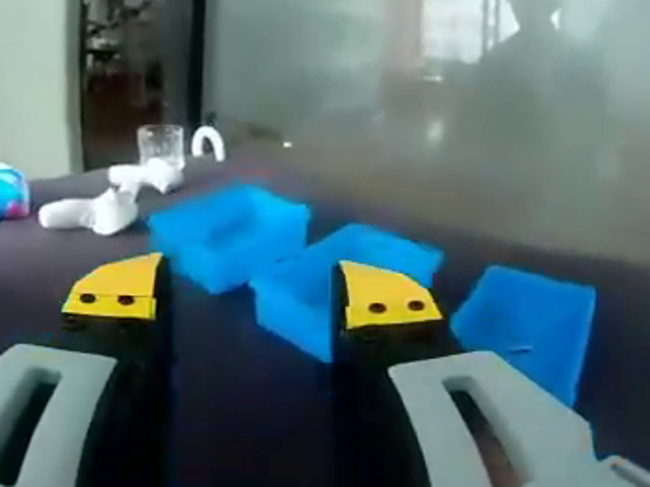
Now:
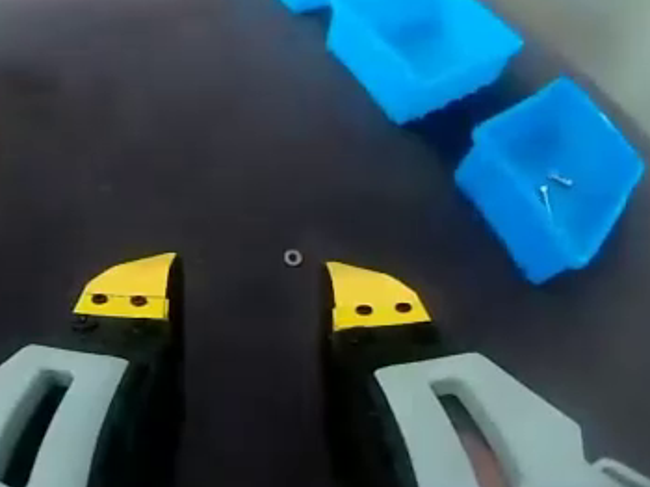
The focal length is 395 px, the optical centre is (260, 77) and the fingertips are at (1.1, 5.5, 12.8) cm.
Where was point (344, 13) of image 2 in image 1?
[267, 293]
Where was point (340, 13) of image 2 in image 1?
[264, 292]
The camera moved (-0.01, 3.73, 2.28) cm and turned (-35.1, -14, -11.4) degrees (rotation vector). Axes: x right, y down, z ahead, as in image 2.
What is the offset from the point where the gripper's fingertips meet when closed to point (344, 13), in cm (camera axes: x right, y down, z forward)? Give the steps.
In image 1: (267, 293)
Lens distortion: too large to triangulate
Depth by eye ≈ 31.6 cm
Right of the camera ≈ 6.9 cm
Down from the camera ≈ -5.2 cm
Offset = (right, down, depth) - fingertips = (6.9, -5.2, 31.6) - (1.1, 5.5, 12.8) = (5.8, -10.7, 18.8) cm
Would the fingertips close on that exact spot? no
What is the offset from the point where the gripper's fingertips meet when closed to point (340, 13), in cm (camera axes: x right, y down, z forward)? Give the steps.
In image 1: (264, 292)
Lens distortion: too large to triangulate
Depth by eye ≈ 32.2 cm
Right of the camera ≈ 6.7 cm
Down from the camera ≈ -5.3 cm
Offset = (right, down, depth) - fingertips = (6.7, -5.3, 32.2) - (1.1, 5.5, 12.8) = (5.6, -10.8, 19.4) cm
Would the fingertips close on that exact spot? no
